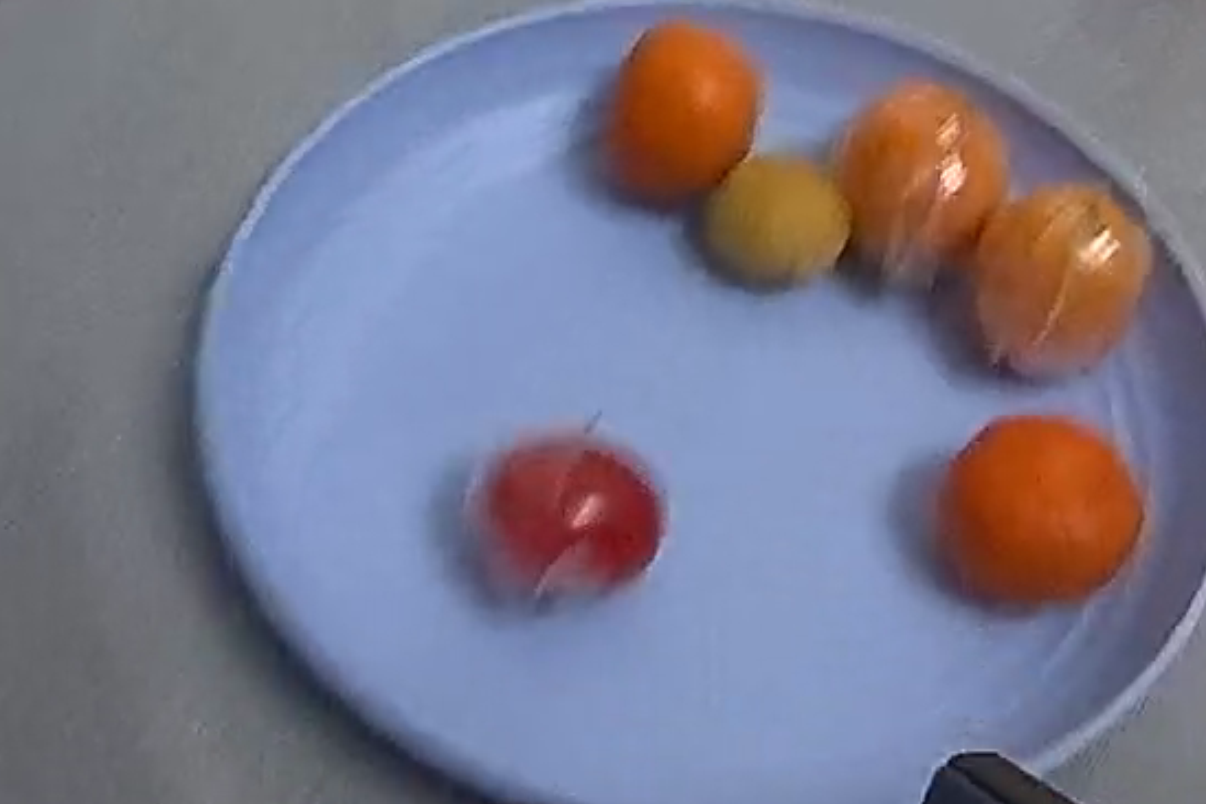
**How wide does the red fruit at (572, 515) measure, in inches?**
1.3in

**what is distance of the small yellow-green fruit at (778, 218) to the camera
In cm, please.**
32.3cm

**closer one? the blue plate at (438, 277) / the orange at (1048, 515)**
the orange

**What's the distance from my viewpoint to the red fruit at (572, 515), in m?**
0.279m

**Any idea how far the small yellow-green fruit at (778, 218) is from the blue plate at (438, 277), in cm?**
7.0cm

